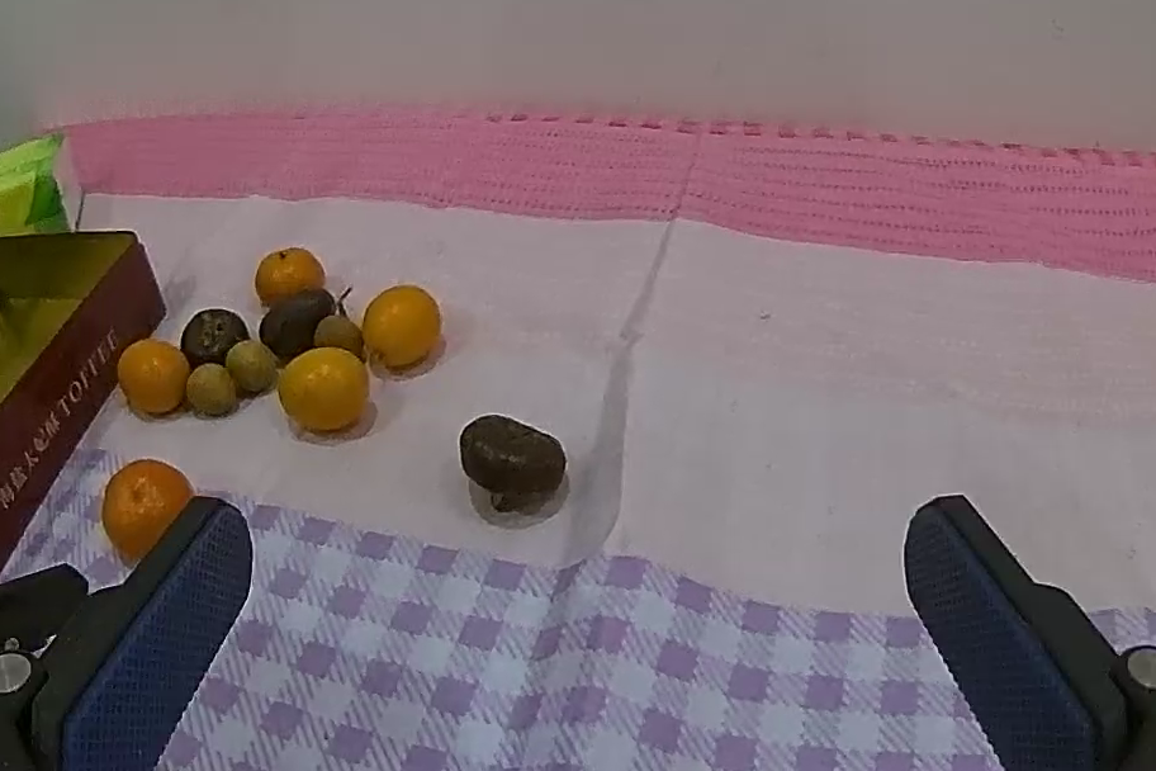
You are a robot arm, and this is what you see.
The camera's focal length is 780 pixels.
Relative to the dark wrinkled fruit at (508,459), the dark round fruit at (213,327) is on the left in the image.
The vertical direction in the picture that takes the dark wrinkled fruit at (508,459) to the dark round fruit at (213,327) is up.
